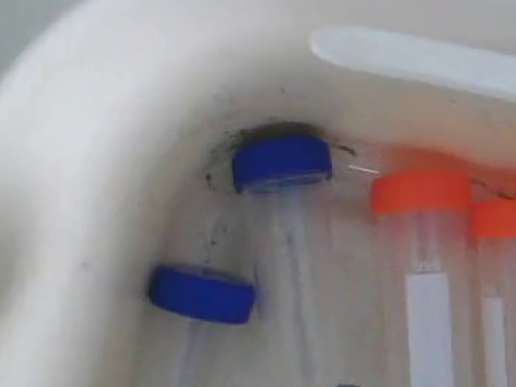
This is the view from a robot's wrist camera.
To grasp one of the orange-capped tubes, what opening width is needed (inches)?

roughly 0.6 inches

What's the z-distance of the blue cap from the camera (inches)?

roughly 9.0 inches

